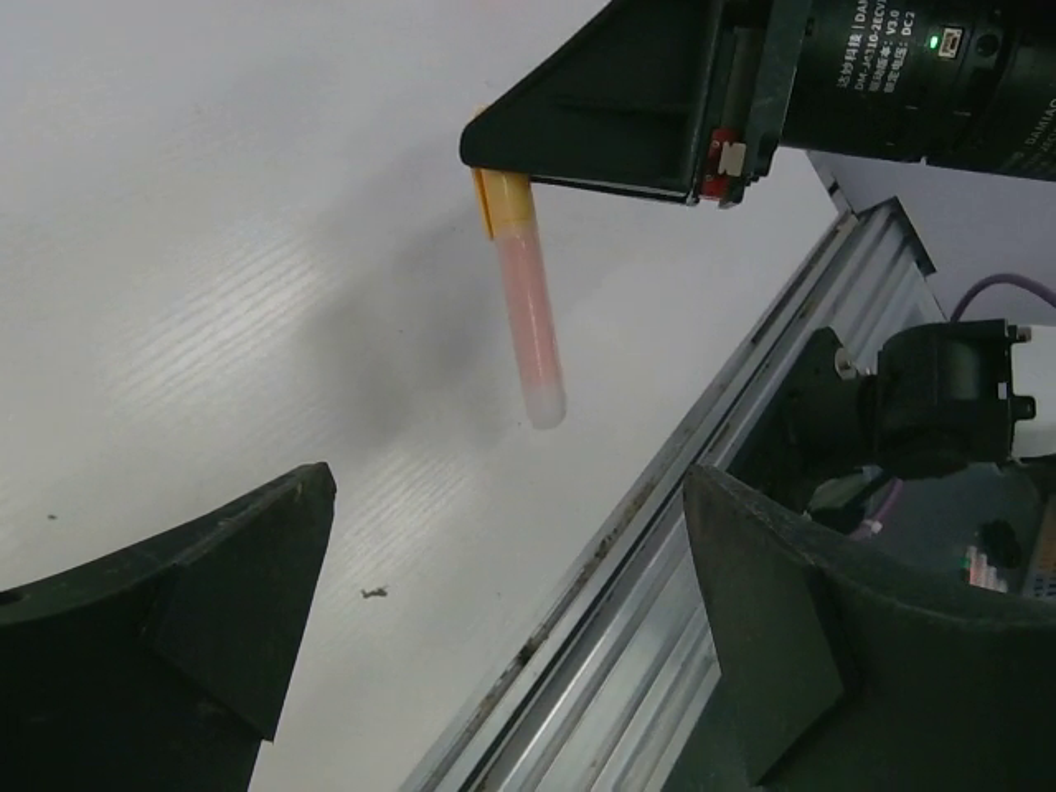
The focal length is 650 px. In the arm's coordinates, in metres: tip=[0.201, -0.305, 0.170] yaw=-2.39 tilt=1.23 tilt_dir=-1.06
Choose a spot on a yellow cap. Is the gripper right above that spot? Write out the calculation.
Yellow cap: pixel (504, 193)
Going straight down, the gripper lands at: (314, 525)
Error right in the picture ≈ 0.023 m
Error up in the picture ≈ 0.106 m
Picture right, in the arm's axes = (cos(yaw), sin(yaw)) = (cos(-2.39), sin(-2.39)) = (-0.731, -0.683)
Picture up, in the arm's axes = (-sin(yaw), cos(yaw)) = (0.683, -0.731)
Move = error right · picture right + error up · picture up = 0.023 · (-0.731, -0.683) + 0.106 · (0.683, -0.731) = (0.056, -0.093) m
Goal = tip + move = (0.201, -0.305) + (0.056, -0.093) = (0.257, -0.398) m
Length of the move = √(0.056² + (-0.093)²) = 0.109 m
Lined up (within 0.02 m)? 0.109 ≥ 0.02, so no
